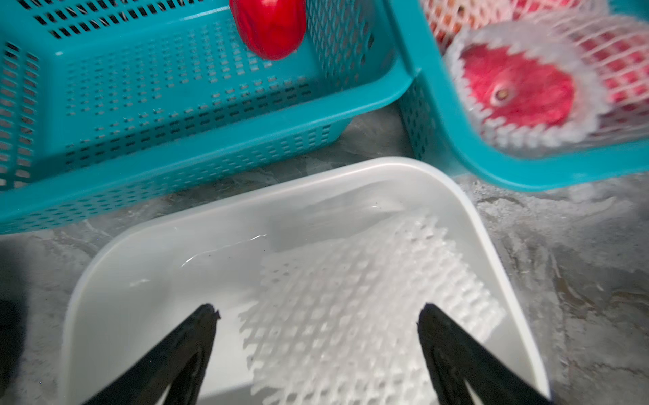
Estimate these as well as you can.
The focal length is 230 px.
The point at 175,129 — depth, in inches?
Around 9.0 inches.
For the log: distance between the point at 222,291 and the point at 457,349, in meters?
Around 0.172 meters.
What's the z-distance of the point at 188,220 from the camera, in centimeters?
Around 14.7 centimeters.
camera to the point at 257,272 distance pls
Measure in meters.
Around 0.190 meters.
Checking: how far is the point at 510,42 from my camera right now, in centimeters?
Around 10.6 centimeters.
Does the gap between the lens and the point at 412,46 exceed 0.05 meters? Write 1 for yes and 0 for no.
1
